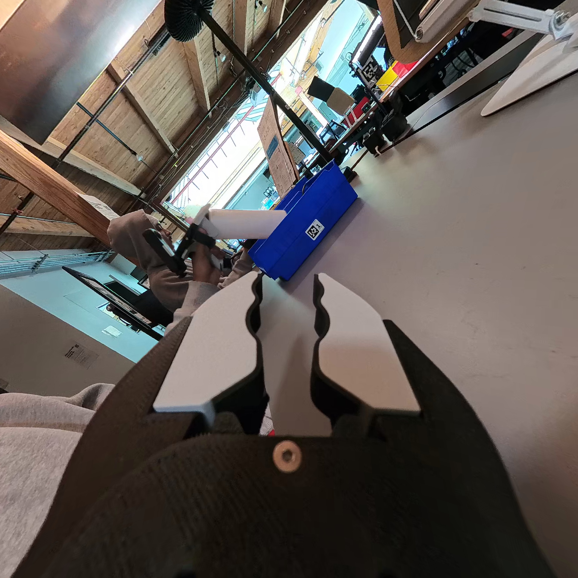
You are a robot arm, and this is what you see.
The picture puts the point at (126, 58) at a depth of 305 centimetres.
Of the point at (494, 336) and the point at (23, 22), the one farther from the camera is the point at (23, 22).
The depth offset of the point at (114, 82) relative to the point at (107, 243) is 146 centimetres.
The camera depth at the point at (329, 129) is 436 centimetres.
The point at (88, 29) is at a depth of 173 centimetres.
